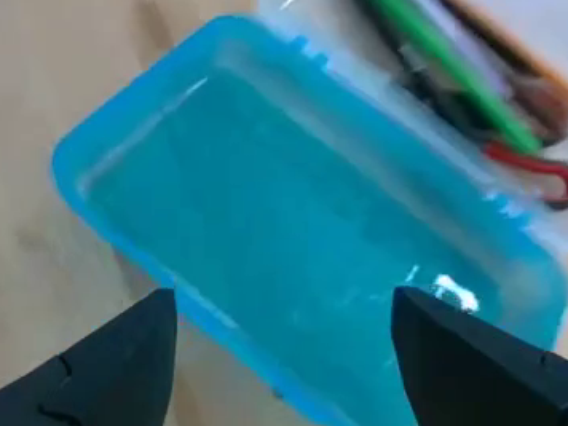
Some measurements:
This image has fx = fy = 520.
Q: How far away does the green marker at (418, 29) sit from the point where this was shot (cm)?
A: About 29.8cm.
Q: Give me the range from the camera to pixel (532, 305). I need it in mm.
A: Maybe 261mm.
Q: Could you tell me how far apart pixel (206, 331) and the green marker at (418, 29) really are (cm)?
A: Roughly 20.2cm.
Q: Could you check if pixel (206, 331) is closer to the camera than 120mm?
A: No
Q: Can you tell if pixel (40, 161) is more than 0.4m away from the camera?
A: No
